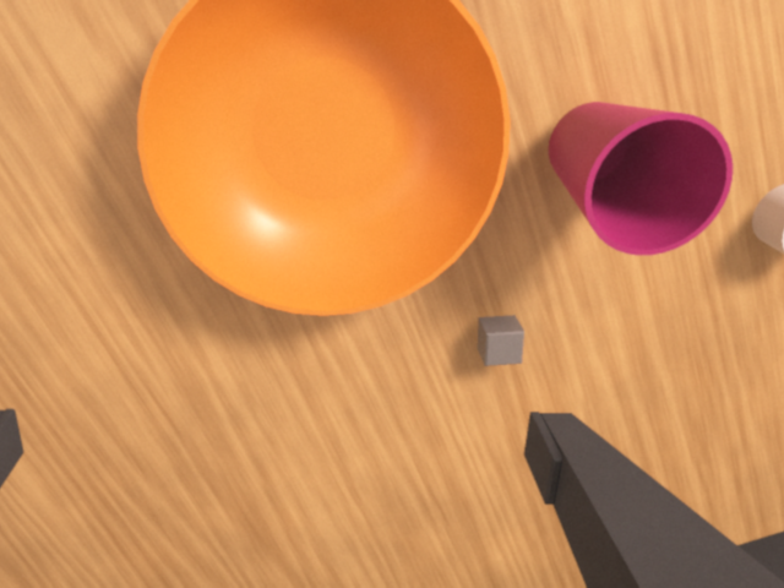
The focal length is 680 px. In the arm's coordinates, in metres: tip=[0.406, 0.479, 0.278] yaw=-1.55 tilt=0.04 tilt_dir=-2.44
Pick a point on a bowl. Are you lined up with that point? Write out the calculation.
Bowl: at (324, 145)
Where the gripper would land: (295, 134)
Gap right in the image ≈ 0.017 m
Gap up in the image ≈ -0.006 m
Image right, in the arm's axes = (cos(yaw), sin(yaw)) = (cos(-1.55), sin(-1.55)) = (0.021, -1.000)
Image up, in the arm's axes = (-sin(yaw), cos(yaw)) = (1.000, 0.021)
Move = gap right * image right + gap up * image up = 0.017 * (0.021, -1.000) + (-0.006) * (1.000, 0.021) = (-0.006, -0.017) m
Goal = tip + move = (0.406, 0.479) + (-0.006, -0.017) = (0.400, 0.462) m
Length of the move = sqrt((-0.006)^2 + (-0.017)^2) = 0.018 m
Lined up (within 0.02 m)? 0.018 < 0.02, so yes
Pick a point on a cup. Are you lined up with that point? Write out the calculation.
Cup: at (642, 173)
Where the gripper would land: (295, 134)
Gap right in the image ≈ 0.194 m
Gap up in the image ≈ -0.016 m
Image right, in the arm's axes = (cos(yaw), sin(yaw)) = (cos(-1.55), sin(-1.55)) = (0.021, -1.000)
Image up, in the arm's axes = (-sin(yaw), cos(yaw)) = (1.000, 0.021)
Move = gap right * image right + gap up * image up = 0.194 * (0.021, -1.000) + (-0.016) * (1.000, 0.021) = (-0.012, -0.194) m
Goal = tip + move = (0.406, 0.479) + (-0.012, -0.194) = (0.394, 0.285) m
Length of the move = sqrt((-0.012)^2 + (-0.194)^2) = 0.194 m
Lined up (within 0.02 m)? 0.194 >= 0.02, so no
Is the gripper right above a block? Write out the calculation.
Block: at (500, 339)
Where the gripper would land: (295, 134)
Gap right in the image ≈ 0.127 m
Gap up in the image ≈ -0.124 m
Image right, in the arm's axes = (cos(yaw), sin(yaw)) = (cos(-1.55), sin(-1.55)) = (0.021, -1.000)
Image up, in the arm's axes = (-sin(yaw), cos(yaw)) = (1.000, 0.021)
Move = gap right * image right + gap up * image up = 0.127 * (0.021, -1.000) + (-0.124) * (1.000, 0.021) = (-0.121, -0.130) m
Goal = tip + move = (0.406, 0.479) + (-0.121, -0.130) = (0.285, 0.349) m
Length of the move = sqrt((-0.121)^2 + (-0.130)^2) = 0.178 m
Lined up (within 0.02 m)? 0.178 >= 0.02, so no
